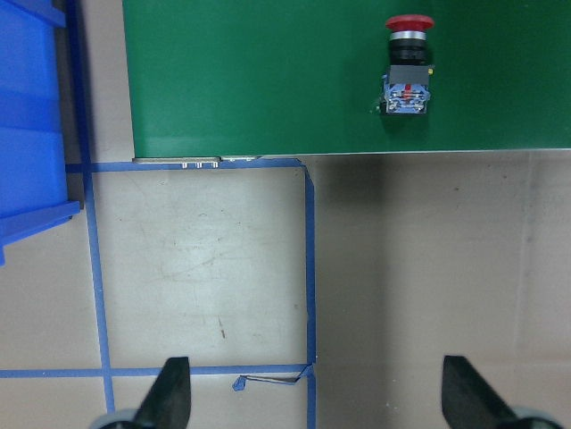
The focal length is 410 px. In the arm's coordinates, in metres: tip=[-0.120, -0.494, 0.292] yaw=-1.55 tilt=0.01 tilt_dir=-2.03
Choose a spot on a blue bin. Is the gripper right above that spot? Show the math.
Blue bin: at (34, 205)
Spot straight below the gripper: (297, 235)
Offset right in the image ≈ -0.246 m
Offset up in the image ≈ 0.047 m
Image right, in the arm's axes = (cos(yaw), sin(yaw)) = (cos(-1.55), sin(-1.55)) = (0.021, -1.000)
Image up, in the arm's axes = (-sin(yaw), cos(yaw)) = (1.000, 0.021)
Move = offset right × image right + offset up × image up = -0.246 × (0.021, -1.000) + 0.047 × (1.000, 0.021) = (0.042, 0.247) m
Target = tip + move = (-0.120, -0.494) + (0.042, 0.247) = (-0.078, -0.247) m
Length of the move = √(0.042² + 0.247²) = 0.251 m
Lined up (within 0.02 m)? 0.251 ≥ 0.02, so no
